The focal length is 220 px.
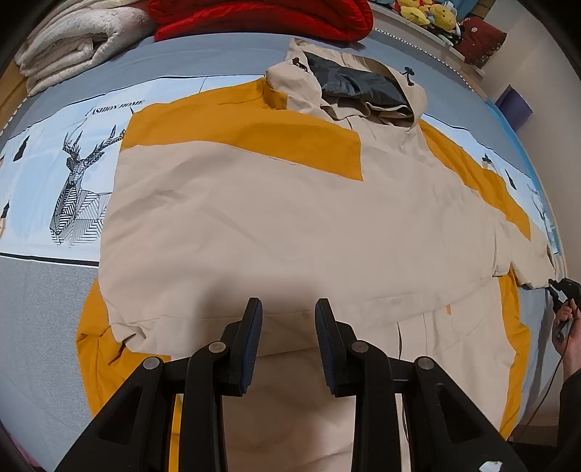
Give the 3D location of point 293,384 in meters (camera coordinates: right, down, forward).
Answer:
(0.003, 0.106, 0.150)

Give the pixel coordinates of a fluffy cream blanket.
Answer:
(73, 43)

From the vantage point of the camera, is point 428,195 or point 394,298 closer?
point 394,298

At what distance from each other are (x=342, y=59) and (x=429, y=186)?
0.29 metres

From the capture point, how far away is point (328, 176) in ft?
0.69

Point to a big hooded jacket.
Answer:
[254,217]

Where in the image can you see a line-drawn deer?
(78, 189)

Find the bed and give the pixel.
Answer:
[39,309]

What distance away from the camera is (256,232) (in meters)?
0.18

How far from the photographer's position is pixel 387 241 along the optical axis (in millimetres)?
205

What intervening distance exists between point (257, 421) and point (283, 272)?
0.412 ft

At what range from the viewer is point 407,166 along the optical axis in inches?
10.01

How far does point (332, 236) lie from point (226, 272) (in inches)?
3.76

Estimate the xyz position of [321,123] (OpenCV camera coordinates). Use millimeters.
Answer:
(33, -126, 201)

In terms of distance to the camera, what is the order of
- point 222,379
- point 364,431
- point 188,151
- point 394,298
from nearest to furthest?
1. point 364,431
2. point 222,379
3. point 188,151
4. point 394,298

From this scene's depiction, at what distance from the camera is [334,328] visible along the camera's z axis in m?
0.09

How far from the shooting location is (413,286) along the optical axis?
0.20 meters

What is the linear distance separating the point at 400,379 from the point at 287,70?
299 mm

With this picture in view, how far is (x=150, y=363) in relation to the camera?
0.06 metres

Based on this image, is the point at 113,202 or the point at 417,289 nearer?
the point at 113,202

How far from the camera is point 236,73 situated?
281 mm
